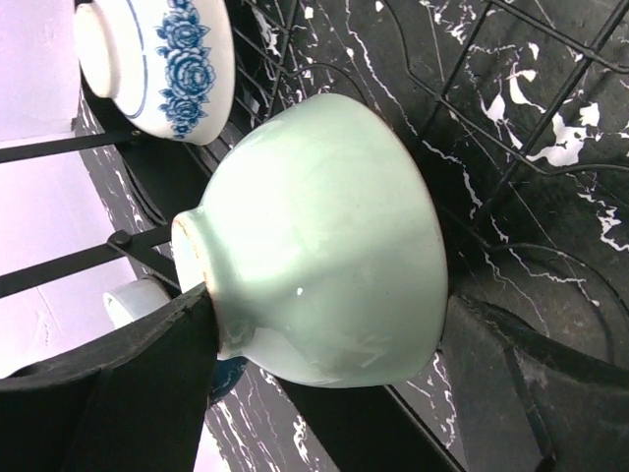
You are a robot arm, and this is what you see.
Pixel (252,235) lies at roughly 12.5 centimeters from the camera.
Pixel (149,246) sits 23.7 centimeters from the camera.
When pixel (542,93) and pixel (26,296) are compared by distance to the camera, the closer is pixel (542,93).
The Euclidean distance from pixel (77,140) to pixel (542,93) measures 27.3 centimeters.
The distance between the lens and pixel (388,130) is 12.9 centimeters.
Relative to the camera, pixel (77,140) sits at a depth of 28.4 centimeters.
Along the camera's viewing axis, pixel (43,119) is 61.4 centimeters out.
